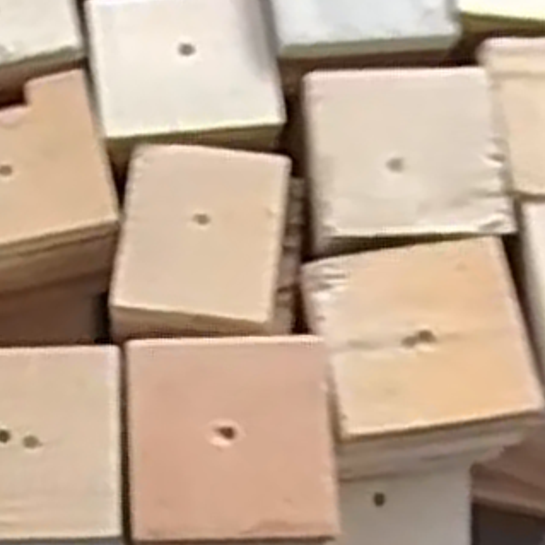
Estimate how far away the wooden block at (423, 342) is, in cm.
62.0
